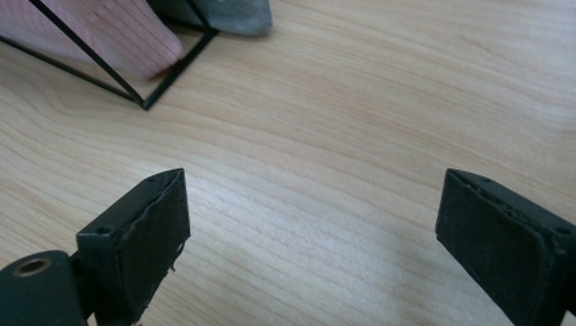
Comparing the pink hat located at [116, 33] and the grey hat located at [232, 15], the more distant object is the grey hat.
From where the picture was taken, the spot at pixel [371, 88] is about 15.7 centimetres away.
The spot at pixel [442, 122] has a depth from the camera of 14.3 centimetres.
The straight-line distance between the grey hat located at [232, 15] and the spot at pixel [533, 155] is 17.3 centimetres.
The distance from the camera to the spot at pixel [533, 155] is 13.1 centimetres.
